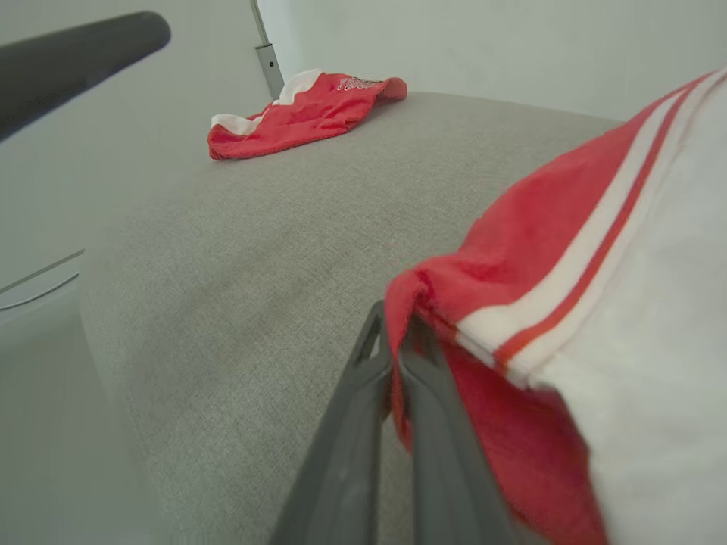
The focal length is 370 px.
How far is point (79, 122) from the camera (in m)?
0.761
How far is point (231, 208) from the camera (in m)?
0.340
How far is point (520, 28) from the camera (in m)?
0.554
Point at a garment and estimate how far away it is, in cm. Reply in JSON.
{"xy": [327, 101], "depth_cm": 46.4}
